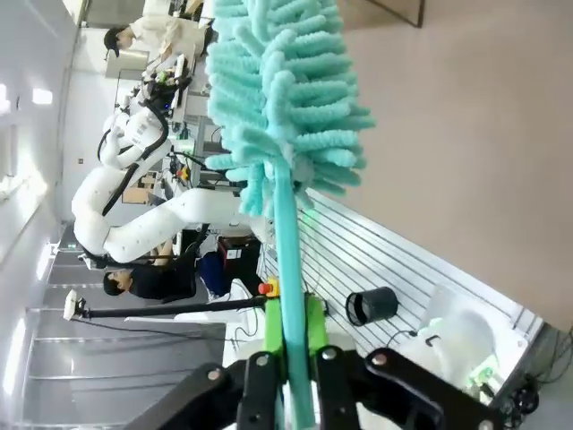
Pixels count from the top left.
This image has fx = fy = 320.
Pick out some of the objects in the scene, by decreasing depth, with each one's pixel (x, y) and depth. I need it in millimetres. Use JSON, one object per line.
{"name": "red emergency stop button", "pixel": [265, 288], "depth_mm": 1128}
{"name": "black cup", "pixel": [363, 308], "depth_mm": 701}

